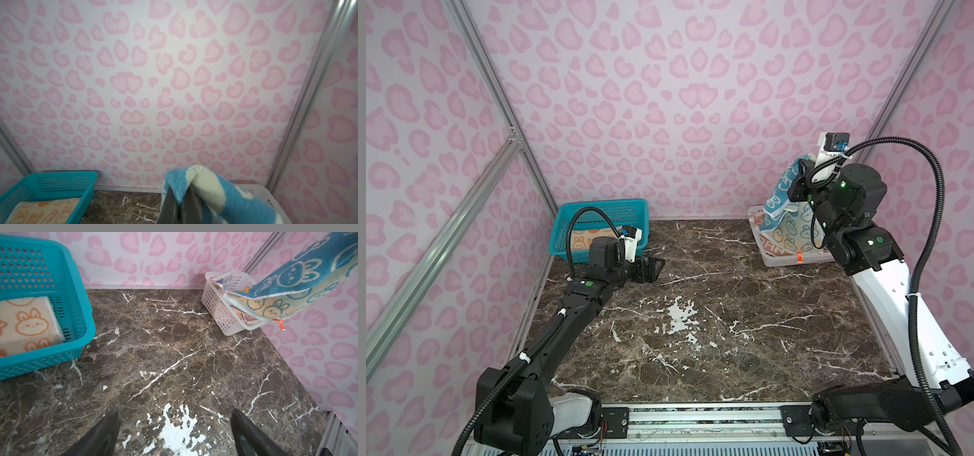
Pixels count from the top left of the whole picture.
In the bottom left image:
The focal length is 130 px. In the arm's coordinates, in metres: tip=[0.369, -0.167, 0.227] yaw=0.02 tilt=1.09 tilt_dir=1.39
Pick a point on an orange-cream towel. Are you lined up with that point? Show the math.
Orange-cream towel: at (28, 323)
Spot straight below the gripper: (135, 427)
Offset right in the image ~ -0.249 m
Offset up in the image ~ 0.173 m
Image right, in the arm's axes = (cos(yaw), sin(yaw)) = (cos(0.02), sin(0.02)) = (1.000, 0.020)
Image up, in the arm's axes = (-sin(yaw), cos(yaw)) = (-0.020, 1.000)
Move = offset right * image right + offset up * image up = -0.249 * (1.000, 0.020) + 0.173 * (-0.020, 1.000) = (-0.252, 0.168) m
Target = tip + move = (0.369, -0.167) + (-0.252, 0.168) = (0.117, 0.001) m
Length of the move = sqrt((-0.252)**2 + 0.168**2) = 0.303 m
Lined up (within 0.02 m)? 0.303 >= 0.02, so no
